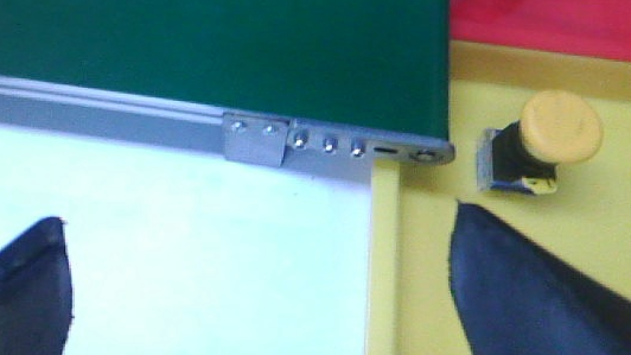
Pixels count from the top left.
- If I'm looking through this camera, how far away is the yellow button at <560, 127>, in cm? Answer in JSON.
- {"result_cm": 28.1}
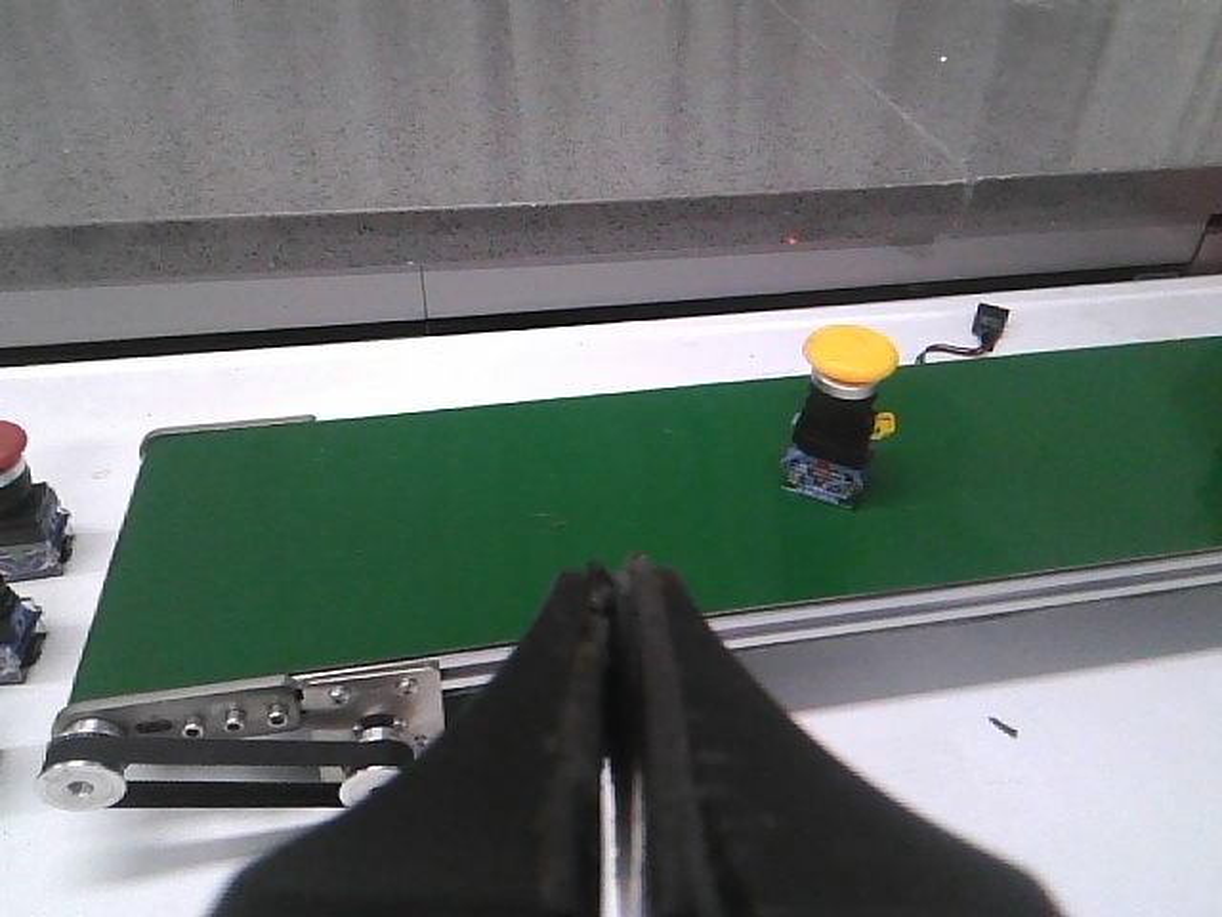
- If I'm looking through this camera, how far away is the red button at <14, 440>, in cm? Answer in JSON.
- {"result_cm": 42.9}
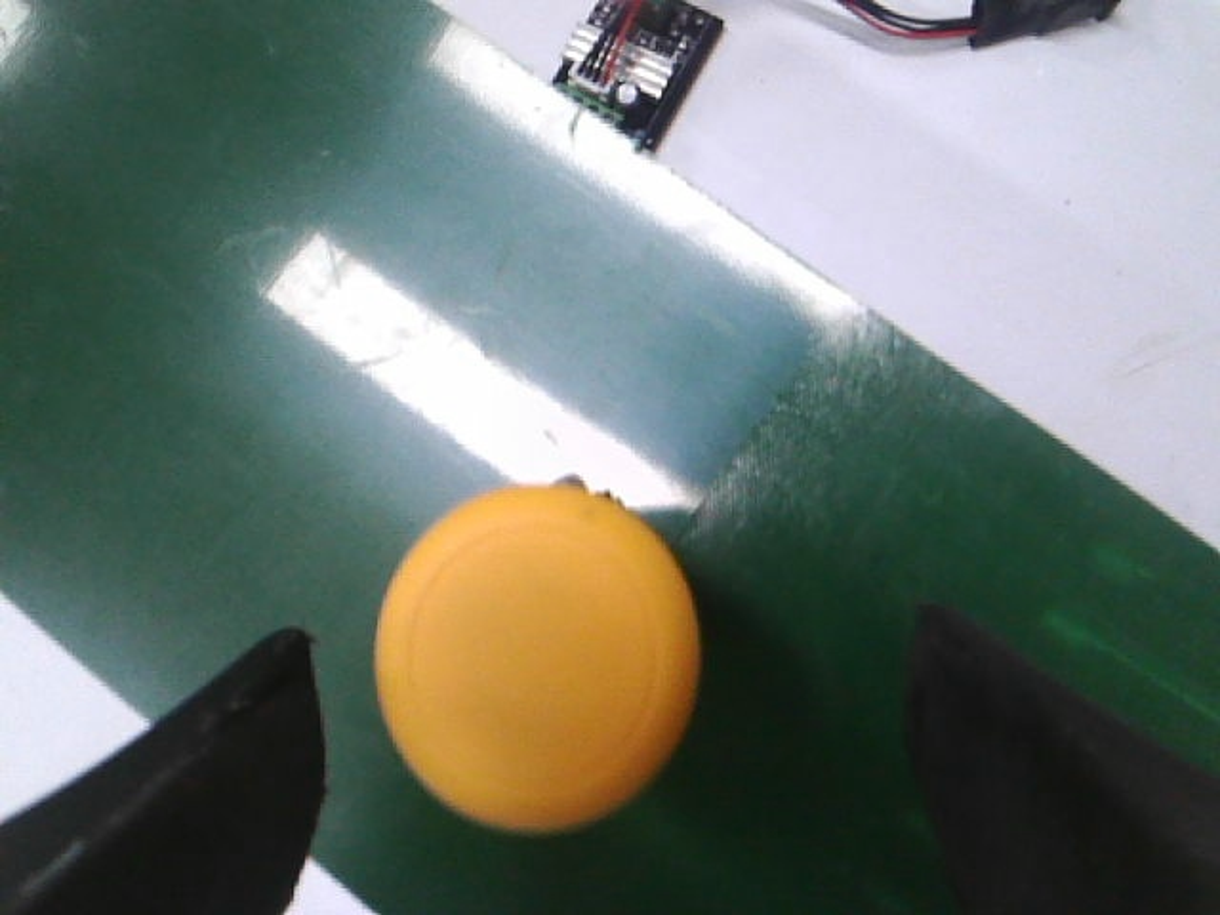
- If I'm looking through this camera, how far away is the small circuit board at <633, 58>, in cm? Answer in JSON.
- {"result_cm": 25.7}
